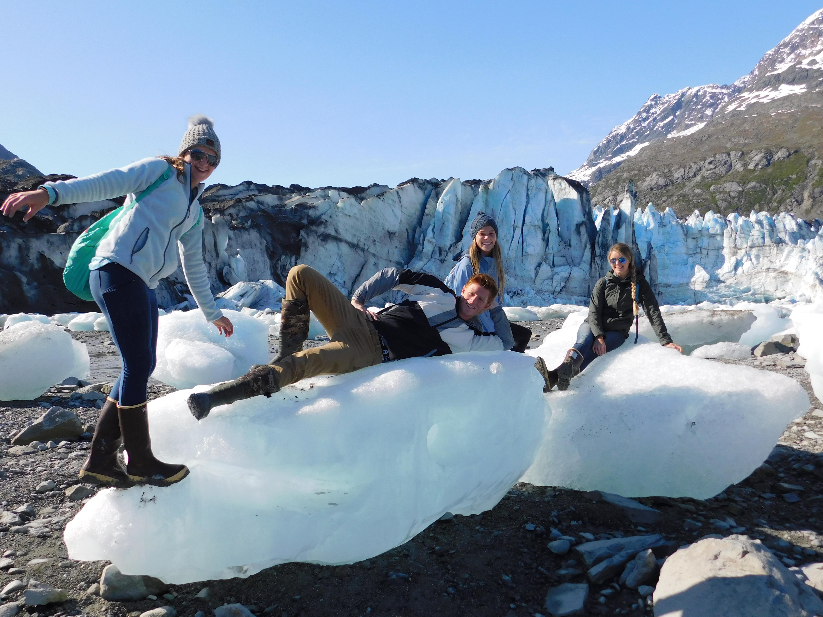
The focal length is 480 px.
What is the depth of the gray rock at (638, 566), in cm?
181.2
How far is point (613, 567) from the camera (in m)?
1.855
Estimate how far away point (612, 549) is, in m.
1.990
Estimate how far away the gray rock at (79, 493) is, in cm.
244.7
